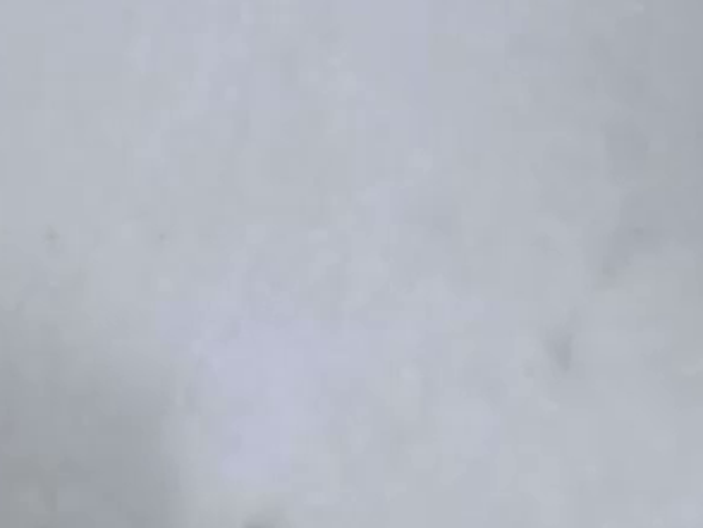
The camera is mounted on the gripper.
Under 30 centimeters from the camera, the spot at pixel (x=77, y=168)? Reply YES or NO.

YES

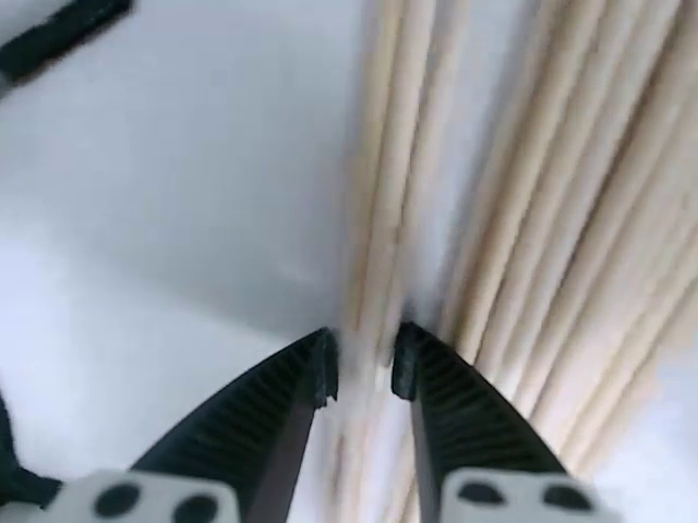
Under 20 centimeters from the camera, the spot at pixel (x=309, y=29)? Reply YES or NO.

YES

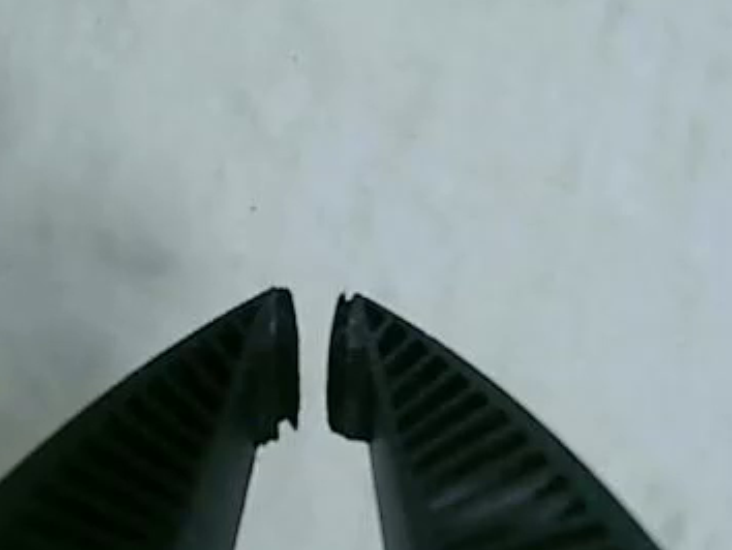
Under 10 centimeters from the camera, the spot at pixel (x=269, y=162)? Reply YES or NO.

NO

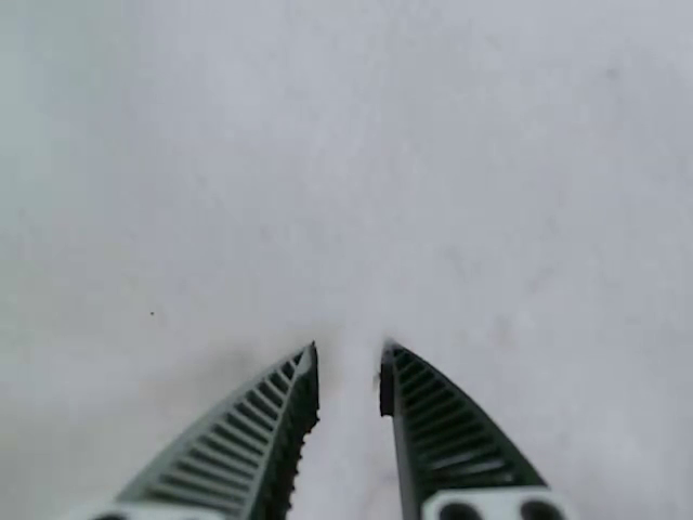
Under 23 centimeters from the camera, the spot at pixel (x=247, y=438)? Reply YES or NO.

YES

